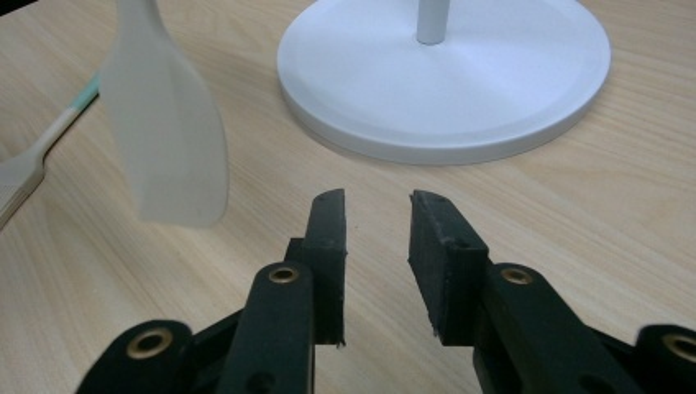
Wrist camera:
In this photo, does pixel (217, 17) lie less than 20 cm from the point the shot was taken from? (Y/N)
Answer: N.
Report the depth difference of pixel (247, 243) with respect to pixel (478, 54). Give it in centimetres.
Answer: -5 cm.
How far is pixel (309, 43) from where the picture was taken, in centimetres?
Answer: 25 cm.
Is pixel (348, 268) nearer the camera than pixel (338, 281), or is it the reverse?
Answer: Pixel (338, 281).
